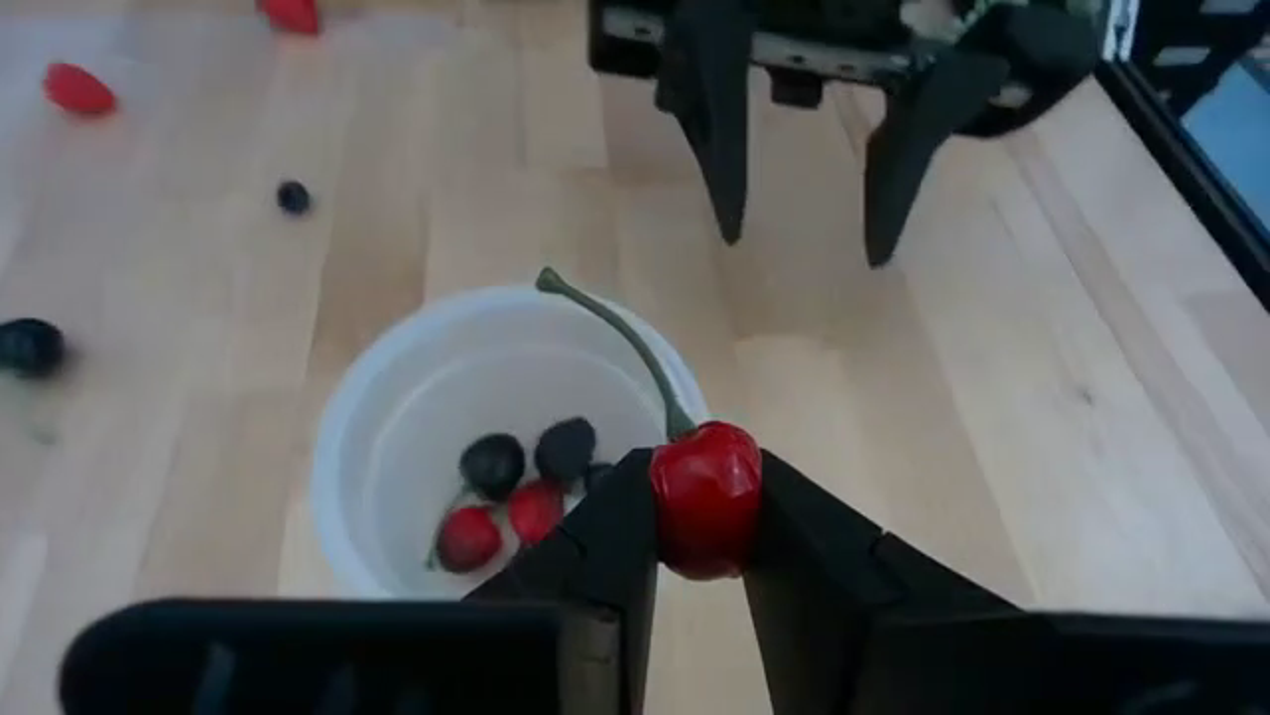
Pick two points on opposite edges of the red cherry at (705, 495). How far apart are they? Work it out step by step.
Physical size ~ 2.2 cm
Opposite edges: (705, 424), (705, 578)
Size in the image = 578 - 424 = 154 px
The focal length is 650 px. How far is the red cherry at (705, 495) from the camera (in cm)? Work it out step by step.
Depth = focal length * physical size / size in the image = 650 * 2.2 / 154 = 9.3 cm
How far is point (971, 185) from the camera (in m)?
0.356
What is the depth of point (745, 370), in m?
0.286
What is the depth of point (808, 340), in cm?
29.6
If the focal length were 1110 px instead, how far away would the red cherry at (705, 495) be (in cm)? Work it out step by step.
Depth = focal length * physical size / size in the image = 1110 * 2.2 / 154 = 15.9 cm
